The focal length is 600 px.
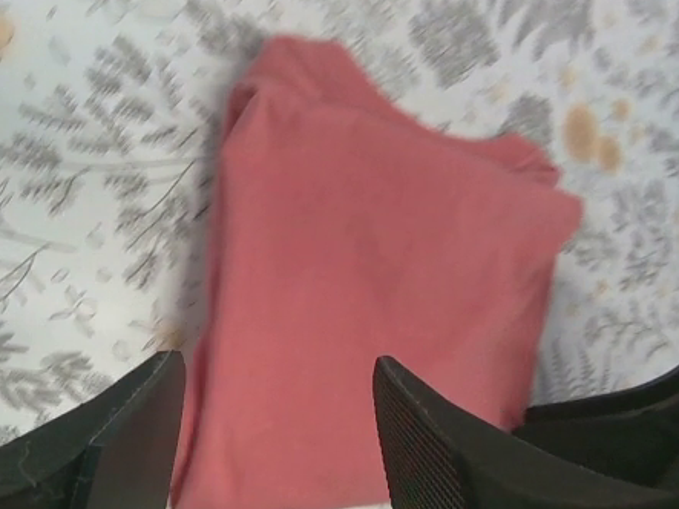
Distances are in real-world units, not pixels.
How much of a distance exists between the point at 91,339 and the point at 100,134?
0.086 meters

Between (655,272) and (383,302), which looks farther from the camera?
(655,272)

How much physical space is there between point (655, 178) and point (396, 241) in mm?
310

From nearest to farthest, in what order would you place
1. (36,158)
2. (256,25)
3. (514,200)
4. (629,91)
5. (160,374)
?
(160,374) → (36,158) → (256,25) → (514,200) → (629,91)

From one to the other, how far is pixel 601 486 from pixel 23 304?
0.220m

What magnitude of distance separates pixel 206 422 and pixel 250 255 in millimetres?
74

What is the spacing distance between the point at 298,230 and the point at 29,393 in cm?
13.5

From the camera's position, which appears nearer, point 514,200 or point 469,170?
point 469,170

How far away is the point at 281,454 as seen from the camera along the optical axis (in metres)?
0.270

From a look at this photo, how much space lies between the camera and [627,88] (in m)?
0.498

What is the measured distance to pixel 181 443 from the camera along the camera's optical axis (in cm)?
24.6

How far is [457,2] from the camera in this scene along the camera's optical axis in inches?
14.88

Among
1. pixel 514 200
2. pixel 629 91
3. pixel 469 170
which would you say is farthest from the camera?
pixel 629 91

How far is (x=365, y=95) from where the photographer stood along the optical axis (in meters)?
0.322

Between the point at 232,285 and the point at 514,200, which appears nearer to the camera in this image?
the point at 232,285

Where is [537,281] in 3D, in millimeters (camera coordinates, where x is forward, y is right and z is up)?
(399, 126, -18)

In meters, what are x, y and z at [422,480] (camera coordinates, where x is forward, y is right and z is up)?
(0.095, 0.013, -0.036)

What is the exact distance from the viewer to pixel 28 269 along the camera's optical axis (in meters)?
0.228

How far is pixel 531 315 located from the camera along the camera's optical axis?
0.400 metres

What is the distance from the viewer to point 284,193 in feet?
0.914

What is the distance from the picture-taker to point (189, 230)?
0.889ft

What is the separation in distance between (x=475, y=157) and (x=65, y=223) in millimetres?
225

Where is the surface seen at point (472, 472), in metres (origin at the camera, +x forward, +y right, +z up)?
(0.076, 0.017, -0.028)
